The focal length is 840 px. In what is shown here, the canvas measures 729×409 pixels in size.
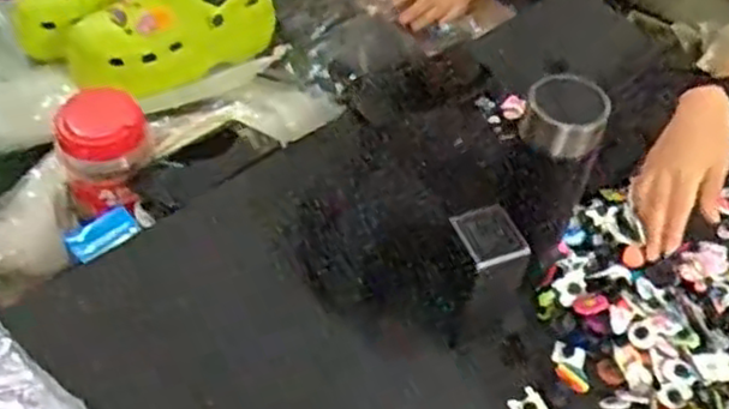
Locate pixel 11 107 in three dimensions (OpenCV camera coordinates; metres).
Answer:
(-0.378, -0.104, 0.895)

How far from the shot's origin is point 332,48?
0.949 metres

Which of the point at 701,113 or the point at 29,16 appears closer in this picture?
the point at 701,113

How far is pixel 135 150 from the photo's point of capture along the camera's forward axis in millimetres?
795

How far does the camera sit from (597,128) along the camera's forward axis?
0.608 m

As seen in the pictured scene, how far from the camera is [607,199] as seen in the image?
810 mm

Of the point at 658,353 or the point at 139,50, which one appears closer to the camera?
the point at 658,353

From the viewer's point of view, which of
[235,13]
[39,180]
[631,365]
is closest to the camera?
[631,365]

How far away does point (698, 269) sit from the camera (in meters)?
0.765

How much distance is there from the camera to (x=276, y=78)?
1030mm

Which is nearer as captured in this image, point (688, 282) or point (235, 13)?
point (688, 282)

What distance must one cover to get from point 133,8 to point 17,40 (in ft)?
0.472

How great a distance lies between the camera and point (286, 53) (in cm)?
102.8

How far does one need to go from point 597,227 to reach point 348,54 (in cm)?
34.4

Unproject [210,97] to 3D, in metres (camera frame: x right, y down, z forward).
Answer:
(-0.174, -0.121, 0.949)

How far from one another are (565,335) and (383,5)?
21.06 inches

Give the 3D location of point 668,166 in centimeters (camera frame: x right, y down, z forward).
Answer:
(27.8, -3.5, 77.3)

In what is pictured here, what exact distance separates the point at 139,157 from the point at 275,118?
0.702 feet

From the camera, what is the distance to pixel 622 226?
77.9 centimetres

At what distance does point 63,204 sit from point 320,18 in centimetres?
38.4

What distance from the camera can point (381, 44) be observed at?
0.952 m

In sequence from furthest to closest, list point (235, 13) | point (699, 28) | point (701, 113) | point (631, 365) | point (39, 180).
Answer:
1. point (699, 28)
2. point (235, 13)
3. point (39, 180)
4. point (701, 113)
5. point (631, 365)

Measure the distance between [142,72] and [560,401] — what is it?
570 millimetres
